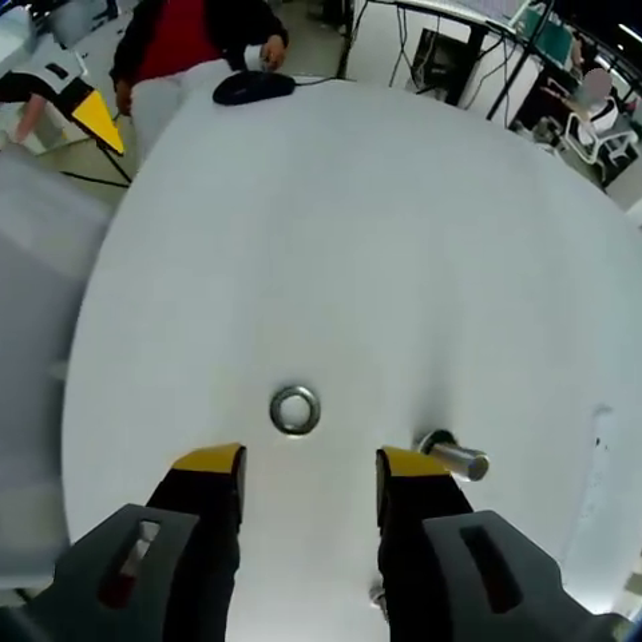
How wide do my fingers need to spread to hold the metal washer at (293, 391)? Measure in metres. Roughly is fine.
roughly 0.03 metres
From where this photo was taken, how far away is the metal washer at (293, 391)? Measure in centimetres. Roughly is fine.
roughly 19 centimetres
